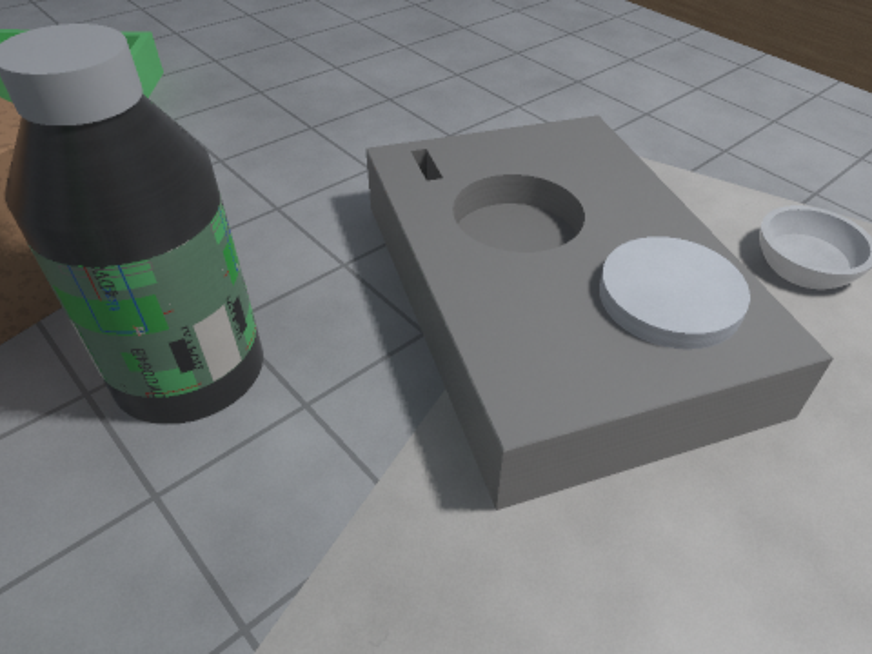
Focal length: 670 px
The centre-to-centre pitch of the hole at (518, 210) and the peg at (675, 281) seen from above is 0.072 m.
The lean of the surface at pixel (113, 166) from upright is 31°.
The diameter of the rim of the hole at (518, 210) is 0.054 m.
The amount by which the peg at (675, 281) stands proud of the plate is 0.008 m.
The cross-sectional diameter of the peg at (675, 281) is 0.051 m.
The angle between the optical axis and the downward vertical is 45°.
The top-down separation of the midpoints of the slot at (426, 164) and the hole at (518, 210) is 0.051 m.
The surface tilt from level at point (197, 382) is 89°.
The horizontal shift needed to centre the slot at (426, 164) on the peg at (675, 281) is 0.123 m.
